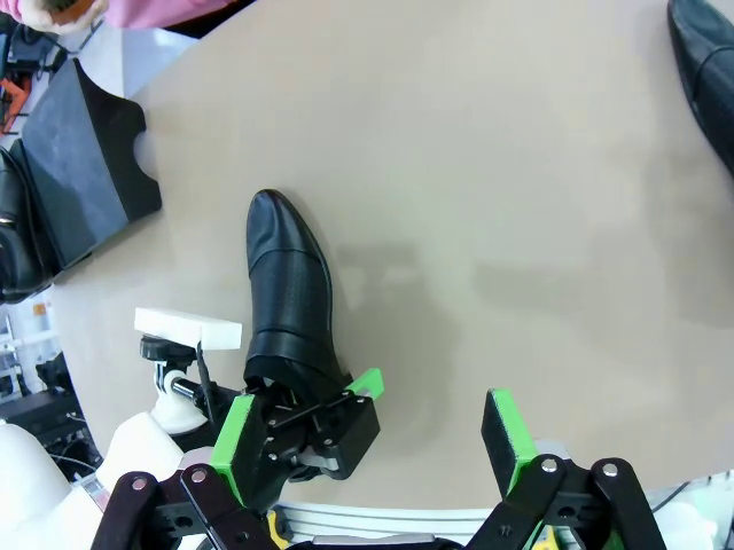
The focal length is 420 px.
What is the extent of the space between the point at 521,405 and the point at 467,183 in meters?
0.20

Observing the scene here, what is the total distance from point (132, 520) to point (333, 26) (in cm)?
42.1

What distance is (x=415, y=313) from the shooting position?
372mm

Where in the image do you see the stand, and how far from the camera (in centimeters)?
[80, 160], 43.8 centimeters

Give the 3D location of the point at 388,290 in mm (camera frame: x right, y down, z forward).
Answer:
(20, 7, 379)

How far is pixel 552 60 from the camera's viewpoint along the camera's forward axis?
284mm

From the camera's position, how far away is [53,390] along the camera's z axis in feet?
8.16

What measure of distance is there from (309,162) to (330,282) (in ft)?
0.39

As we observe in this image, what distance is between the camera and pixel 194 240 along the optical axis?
477 mm

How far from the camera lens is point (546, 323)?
323 mm

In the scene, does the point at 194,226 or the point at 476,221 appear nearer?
the point at 476,221

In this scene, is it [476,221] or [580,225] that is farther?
[476,221]

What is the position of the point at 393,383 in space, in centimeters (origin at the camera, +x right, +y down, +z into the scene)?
(2.6, 9.6, 39.2)

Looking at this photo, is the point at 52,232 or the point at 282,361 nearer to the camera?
the point at 282,361

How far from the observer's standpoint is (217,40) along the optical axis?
0.42 meters

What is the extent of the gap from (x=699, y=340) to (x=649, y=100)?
0.20m

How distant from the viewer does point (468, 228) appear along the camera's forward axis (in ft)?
1.11

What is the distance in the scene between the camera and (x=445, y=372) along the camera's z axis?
0.37 m
